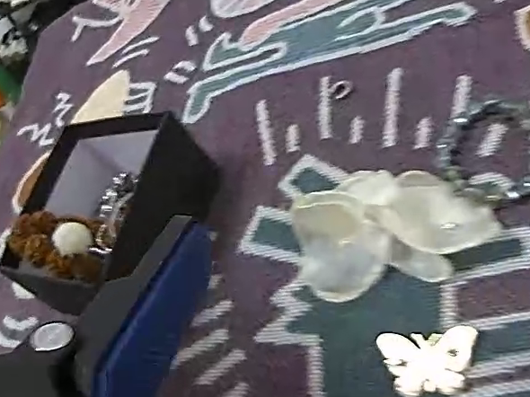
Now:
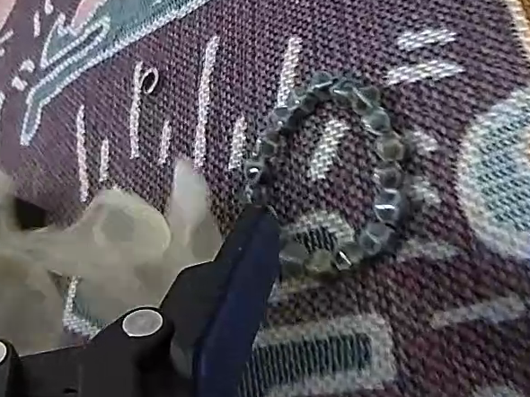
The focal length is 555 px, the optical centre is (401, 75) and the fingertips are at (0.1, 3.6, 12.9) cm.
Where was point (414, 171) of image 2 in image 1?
out of view
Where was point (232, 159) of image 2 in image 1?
[419, 142]
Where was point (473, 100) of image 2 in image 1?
out of view
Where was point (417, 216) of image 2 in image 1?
out of view
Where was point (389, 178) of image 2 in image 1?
out of view
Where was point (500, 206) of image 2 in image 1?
out of view
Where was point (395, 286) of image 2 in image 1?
out of view
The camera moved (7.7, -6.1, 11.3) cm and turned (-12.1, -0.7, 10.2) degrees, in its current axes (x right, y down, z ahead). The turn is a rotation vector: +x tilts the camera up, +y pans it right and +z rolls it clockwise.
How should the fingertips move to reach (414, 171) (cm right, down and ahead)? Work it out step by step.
In image 1: out of view, so can't triangulate
Depth by eye ≈ 16.4 cm
Right of the camera = (x - centre x) · depth / focal length = (414 - 401) · 16.4 / 555 = 0.4 cm
Down from the camera = (y - centre y) · depth / focal length = (171 - 75) · 16.4 / 555 = 2.8 cm
From the fingertips = (right, down, depth) - fingertips = (0.4, 2.8, 16.4) - (0.1, 3.6, 12.9) = (0.3, -0.8, 3.5) cm
Between the fingers? no
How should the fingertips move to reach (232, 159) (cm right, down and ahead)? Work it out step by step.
In image 1: (419, 142)
Lens distortion: small
With the camera's turn undone = (419, 142) rotated by (12.1, 0.7, -10.2) degrees = (427, 20)
Shift in x = 427 - 232 = 195 px
Pixels from centre = 427 - 401 = 26 px
Depth = (focal length · move right - pixels from centre · move ahead) / shift = (555 · 7.7 - 26 · 11.3) / 195 = (4273.5 - 293.8) / 195 = 3979.7 / 195 = 20.4 cm
Right of the camera ≈ -6.5 cm
Down from the camera ≈ 3.2 cm
From the fingertips = (right, down, depth) - fingertips = (-6.5, 3.2, 20.4) - (0.1, 3.6, 12.9) = (-6.6, -0.4, 7.5) cm
Between the fingers? no
